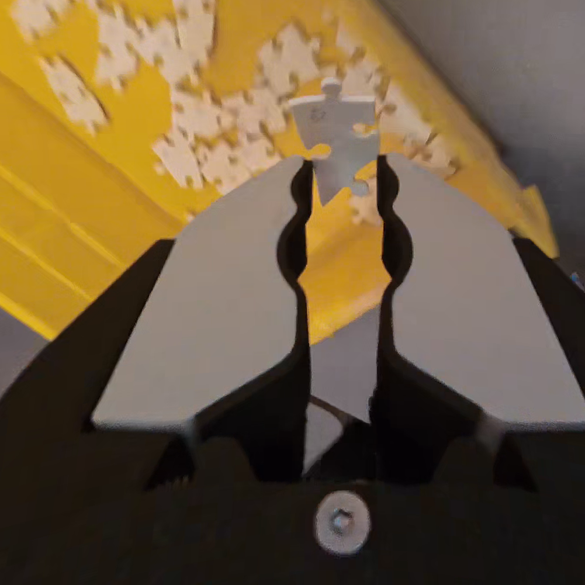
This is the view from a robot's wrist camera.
3D distance between the point at (40, 128) and the point at (156, 366): 261 mm
depth to the point at (566, 348): 71 mm
the point at (40, 128) depth from viewpoint: 278 mm
the point at (570, 168) distance from lens: 219 mm
camera depth of the point at (7, 96): 273 mm
the point at (156, 366)/the point at (418, 460) closer to camera: The point at (156, 366)
